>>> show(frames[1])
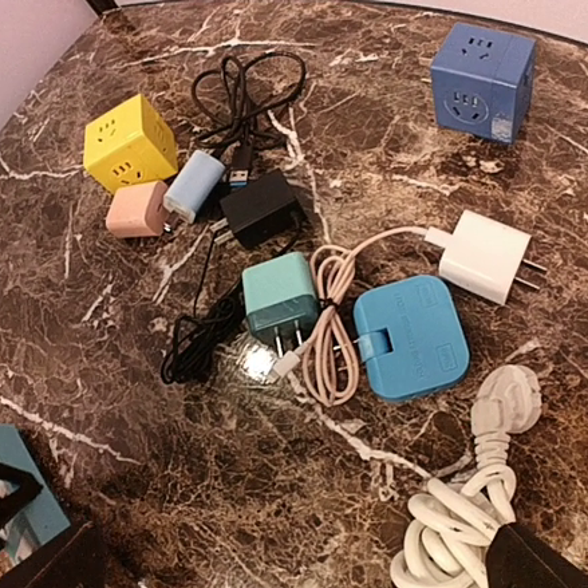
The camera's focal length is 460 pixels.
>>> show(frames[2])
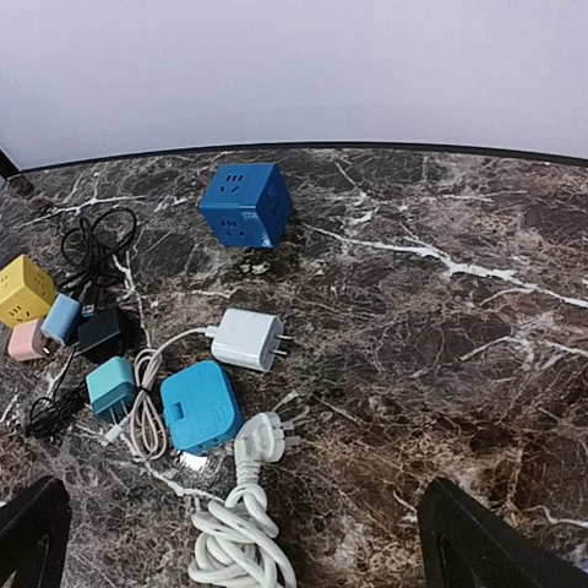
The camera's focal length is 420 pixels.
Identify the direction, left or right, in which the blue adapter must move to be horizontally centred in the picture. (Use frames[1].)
Left
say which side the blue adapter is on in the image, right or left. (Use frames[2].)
Left
